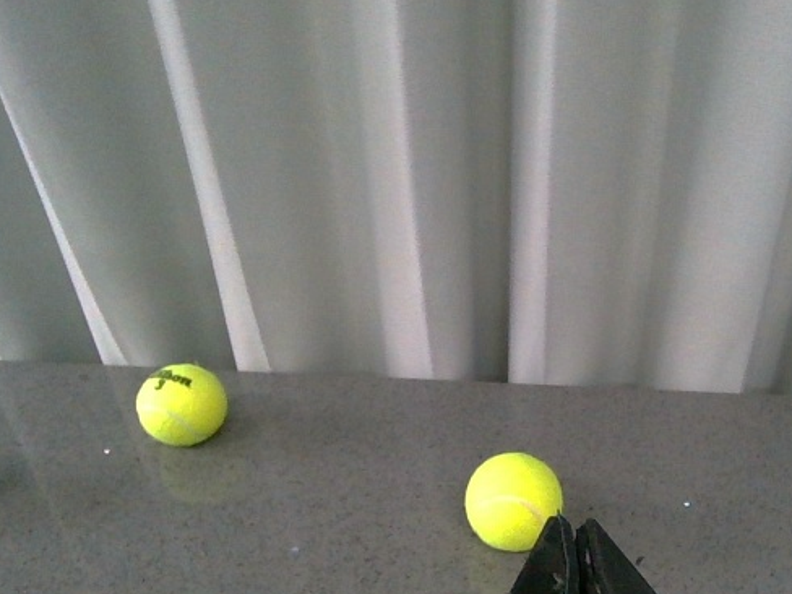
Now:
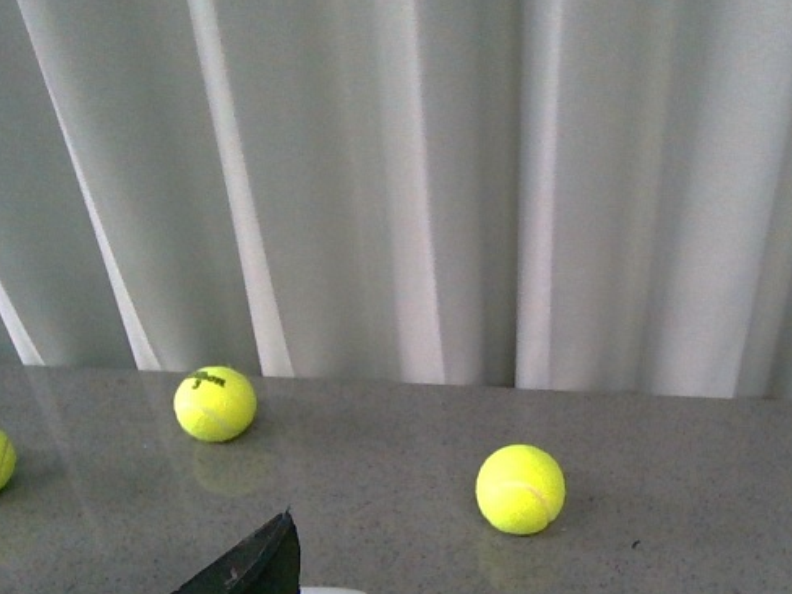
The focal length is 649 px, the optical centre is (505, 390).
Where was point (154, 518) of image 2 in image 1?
[114, 534]
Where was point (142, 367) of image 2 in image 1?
[106, 361]
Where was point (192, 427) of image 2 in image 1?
[156, 431]
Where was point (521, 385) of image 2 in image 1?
[515, 379]
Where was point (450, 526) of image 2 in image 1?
[437, 541]
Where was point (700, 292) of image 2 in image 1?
[707, 281]
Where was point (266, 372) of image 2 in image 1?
[241, 366]
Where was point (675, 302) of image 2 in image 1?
[680, 291]
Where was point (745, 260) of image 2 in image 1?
[757, 246]
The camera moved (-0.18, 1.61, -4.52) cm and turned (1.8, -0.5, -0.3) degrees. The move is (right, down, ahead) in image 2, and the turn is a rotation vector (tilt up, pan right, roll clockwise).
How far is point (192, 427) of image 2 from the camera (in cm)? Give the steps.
Same point in image 1: (156, 431)
Lens distortion: small
Corrected for the turn = (156, 431) rotated by (-1.8, 0.5, 0.3) degrees = (162, 449)
Shift in x = 162 − 192 = -30 px
Pixels from centre = 162 − 505 = -343 px
Depth = (focal length × move right − pixels from centre × move ahead) ÷ shift = (649 × (-0.18) − (-343) × (-4.52)) ÷ (-30) = (-116.82 − 1550.36) ÷ (-30) = -1667.18 ÷ (-30) = 55.6 cm
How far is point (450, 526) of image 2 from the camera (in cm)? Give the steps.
Same point in image 1: (437, 541)
Lens distortion: small
Corrected for the turn = (437, 541) rotated by (-1.8, 0.5, 0.3) degrees = (441, 562)
Shift in y = 562 − 526 = 36 px
Pixels from centre = 562 − 390 = 172 px
Depth = (focal length × move down − pixels from centre × move ahead) ÷ shift = (649 × 1.61 − 172 × (-4.52)) ÷ 36 = (1044.89 − (-777.44)) ÷ 36 = 1822.33 ÷ 36 = 50.6 cm
